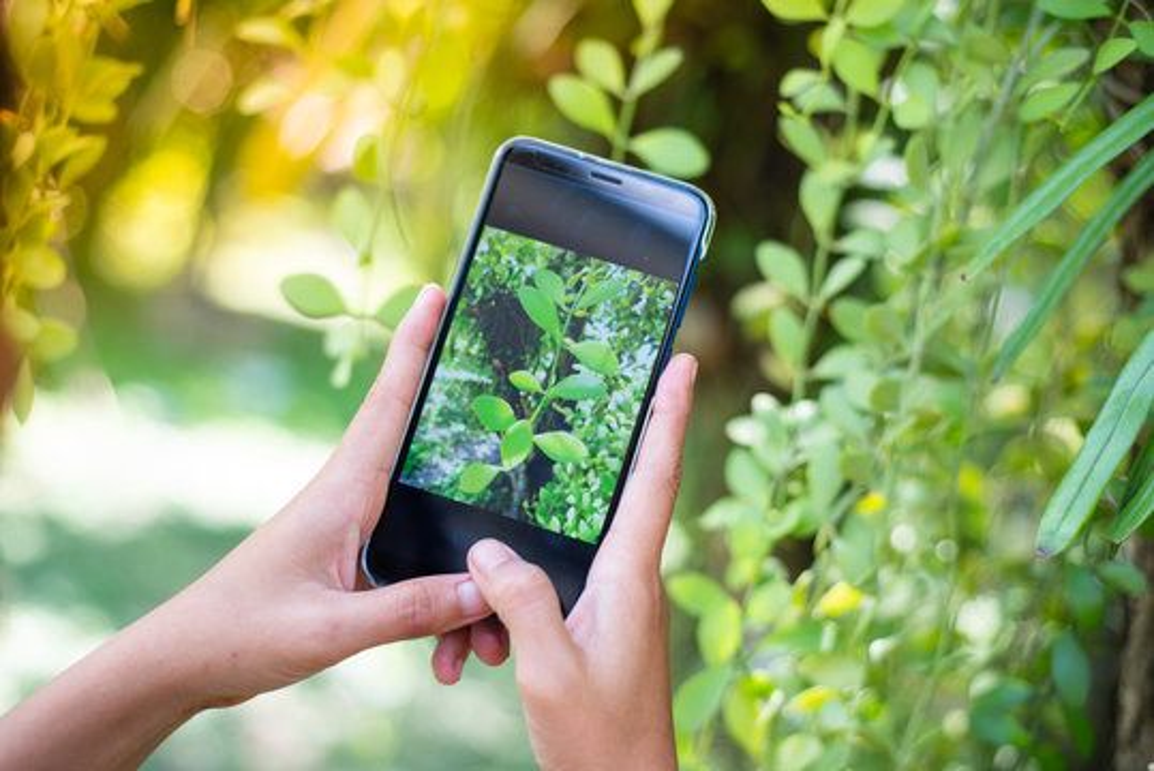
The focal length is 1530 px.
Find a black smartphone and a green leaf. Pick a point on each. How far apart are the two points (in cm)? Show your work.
Black smartphone: at (542, 365), depth ≈ 49.2 cm
Green leaf: at (671, 153), depth ≈ 50.8 cm
Gap in the image plane ≈ 8.2 cm
Depth gap = 50.8 − 49.2 = 1.6 cm
Total distance = √(gap in the image plane² + depth gap²) = √(8.2² + 1.6²) = 8.4 cm
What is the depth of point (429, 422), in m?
0.50
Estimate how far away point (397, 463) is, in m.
0.49
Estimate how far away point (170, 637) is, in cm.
45.6
